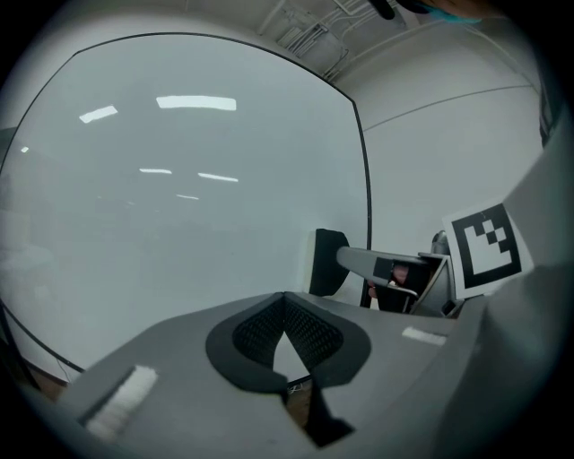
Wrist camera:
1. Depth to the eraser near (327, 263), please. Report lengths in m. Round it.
The eraser near (327, 263) sits 0.20 m from the camera.
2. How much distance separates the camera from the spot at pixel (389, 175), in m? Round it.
Relative to the camera, the spot at pixel (389, 175) sits at a depth of 0.77 m.
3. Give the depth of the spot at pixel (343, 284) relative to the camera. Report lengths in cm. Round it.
The camera is separated from the spot at pixel (343, 284) by 26 cm.
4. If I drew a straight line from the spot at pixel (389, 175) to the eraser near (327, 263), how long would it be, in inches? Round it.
The Euclidean distance from the spot at pixel (389, 175) to the eraser near (327, 263) measures 38 in.
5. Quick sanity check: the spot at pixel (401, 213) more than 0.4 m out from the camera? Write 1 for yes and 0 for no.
1
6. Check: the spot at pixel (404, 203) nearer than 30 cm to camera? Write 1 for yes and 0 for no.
0
